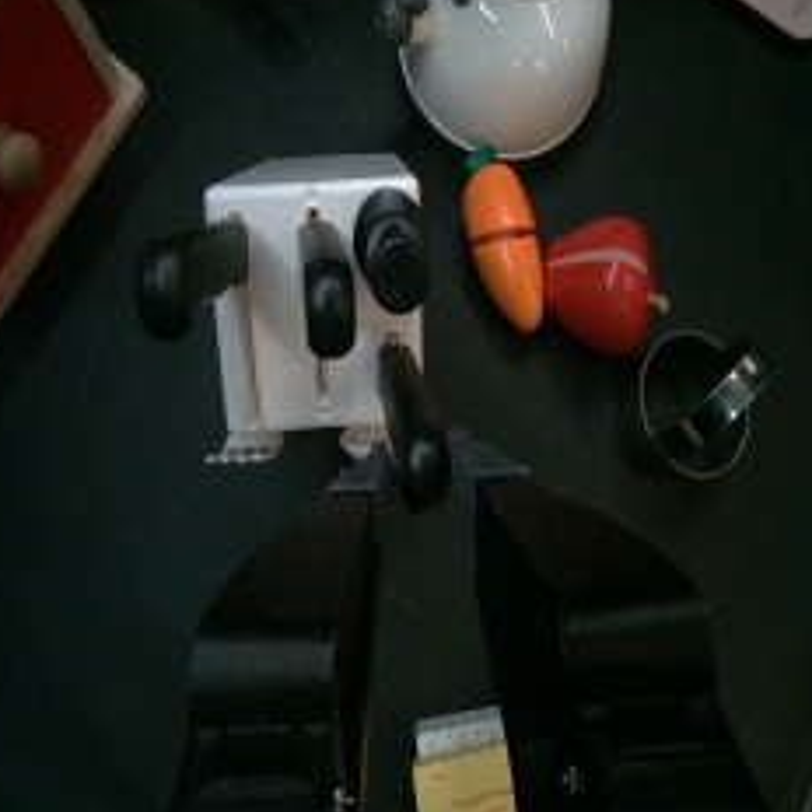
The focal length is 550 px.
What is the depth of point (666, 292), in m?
0.310
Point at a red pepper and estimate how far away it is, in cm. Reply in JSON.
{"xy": [596, 278], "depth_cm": 27.3}
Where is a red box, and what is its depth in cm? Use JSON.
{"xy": [40, 120], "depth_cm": 27.3}
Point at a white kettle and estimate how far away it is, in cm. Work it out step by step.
Location: (509, 33)
Opposite edges: (397, 43), (607, 43)
Apparent size = 607 - 397 = 210 px
Actual size ≈ 11.4 cm
Distance from the camera = focal length * actual size / apparent size = 550 * 11.4 / 210 = 29.9 cm
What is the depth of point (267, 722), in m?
0.069
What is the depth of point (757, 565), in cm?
28.4
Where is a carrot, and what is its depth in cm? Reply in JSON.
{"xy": [498, 236], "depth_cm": 28.7}
